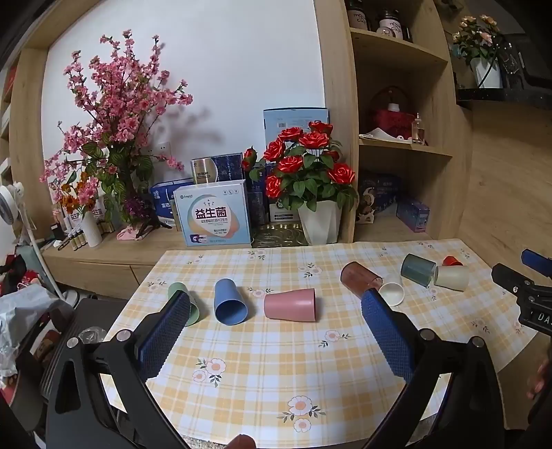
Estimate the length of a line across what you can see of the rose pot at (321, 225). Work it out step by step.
True size ≈ 13.0 cm
Edge pixels: (302, 225), (339, 220)
Apparent size = √((339 − 302)² + (225 − 220)²) = 37 px
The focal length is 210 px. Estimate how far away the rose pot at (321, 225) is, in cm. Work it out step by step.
Distance from the camera = focal length × true size ÷ apparent size = 210 × 13.0 ÷ 37 = 73.8 cm
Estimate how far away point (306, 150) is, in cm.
53.8
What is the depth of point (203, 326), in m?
0.422
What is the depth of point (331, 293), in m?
0.500
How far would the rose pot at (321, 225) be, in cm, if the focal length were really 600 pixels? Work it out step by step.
Distance from the camera = focal length × true size ÷ apparent size = 600 × 13.0 ÷ 37 = 210.8 cm
